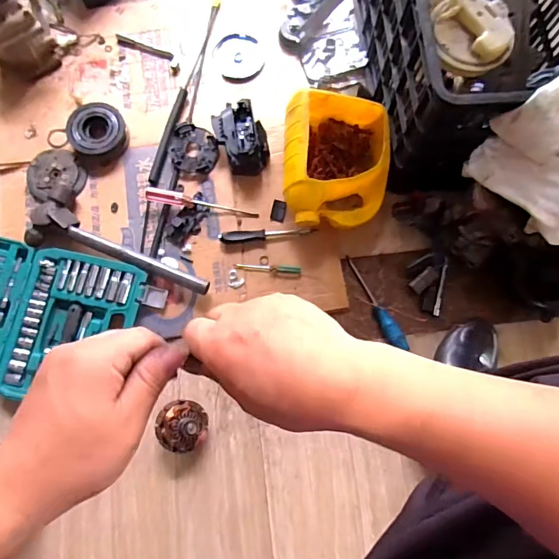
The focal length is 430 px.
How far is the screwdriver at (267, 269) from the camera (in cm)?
76.5
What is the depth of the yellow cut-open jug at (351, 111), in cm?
75.4
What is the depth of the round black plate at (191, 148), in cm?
80.8
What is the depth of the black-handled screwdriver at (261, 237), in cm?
76.9
